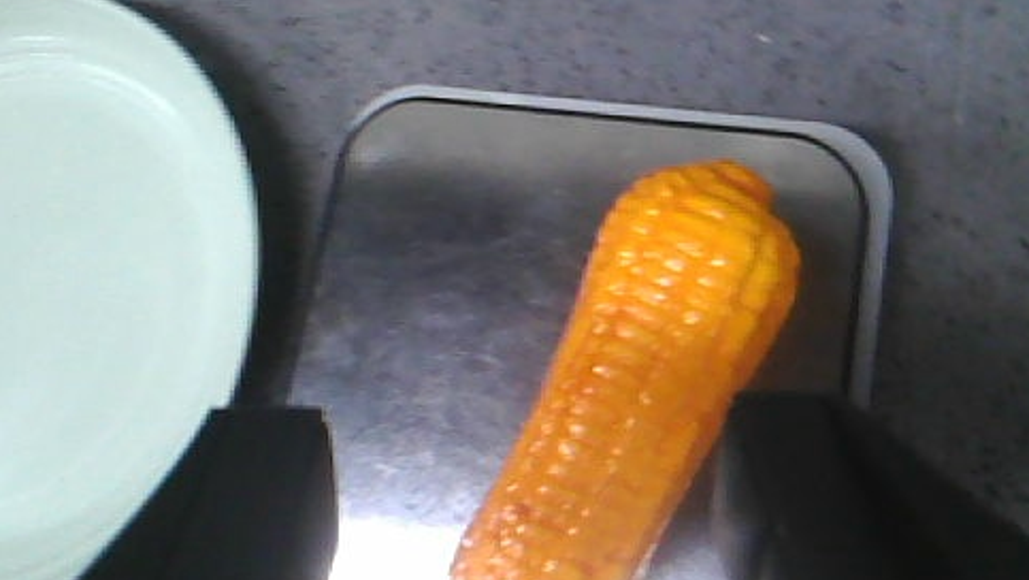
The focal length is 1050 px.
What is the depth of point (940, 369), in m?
0.277
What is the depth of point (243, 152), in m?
0.308
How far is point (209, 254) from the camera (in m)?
0.314
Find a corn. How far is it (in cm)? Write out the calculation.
Position in the image: (618, 421)
Edge pixels: (528, 420), (682, 497)
Size in pixels = sqrt((682 - 528)^2 + (497 - 420)^2) = 172 px
Real size ≈ 3.5 cm
Depth = focal length * real size / size in pixels = 1050 * 3.5 / 172 = 21.4 cm
